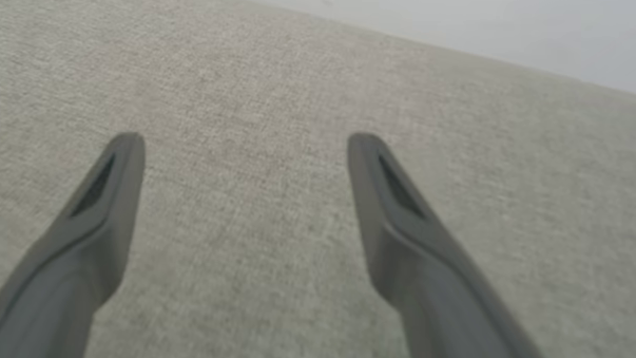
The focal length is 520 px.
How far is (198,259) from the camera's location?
0.128 meters

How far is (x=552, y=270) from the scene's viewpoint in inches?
5.93

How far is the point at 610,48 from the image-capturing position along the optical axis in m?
0.445

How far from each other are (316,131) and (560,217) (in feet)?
0.261

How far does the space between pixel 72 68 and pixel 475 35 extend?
0.370 m

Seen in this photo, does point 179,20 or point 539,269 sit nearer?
point 539,269

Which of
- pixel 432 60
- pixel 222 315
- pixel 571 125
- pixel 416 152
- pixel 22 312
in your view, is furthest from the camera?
pixel 432 60

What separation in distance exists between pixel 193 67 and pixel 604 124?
0.172 m

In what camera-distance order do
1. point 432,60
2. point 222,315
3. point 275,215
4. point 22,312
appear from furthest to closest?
point 432,60, point 275,215, point 222,315, point 22,312

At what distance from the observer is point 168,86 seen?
0.186 meters

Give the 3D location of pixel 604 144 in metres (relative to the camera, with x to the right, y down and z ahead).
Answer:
(0.109, -0.014, 0.213)

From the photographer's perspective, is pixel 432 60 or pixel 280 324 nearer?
pixel 280 324

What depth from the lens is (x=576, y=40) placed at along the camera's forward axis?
446mm

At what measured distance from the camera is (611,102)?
0.813ft

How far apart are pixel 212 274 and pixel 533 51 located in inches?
16.37

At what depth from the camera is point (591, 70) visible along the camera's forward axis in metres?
0.459

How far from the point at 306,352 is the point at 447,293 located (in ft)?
0.160

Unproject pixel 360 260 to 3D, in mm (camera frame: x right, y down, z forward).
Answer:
(10, 21, 139)

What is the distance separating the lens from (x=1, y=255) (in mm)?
117

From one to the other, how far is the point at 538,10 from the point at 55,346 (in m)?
0.457

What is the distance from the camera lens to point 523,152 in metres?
0.196

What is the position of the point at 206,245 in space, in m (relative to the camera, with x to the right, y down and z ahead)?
(-0.029, 0.017, 0.132)

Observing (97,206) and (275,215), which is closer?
(97,206)
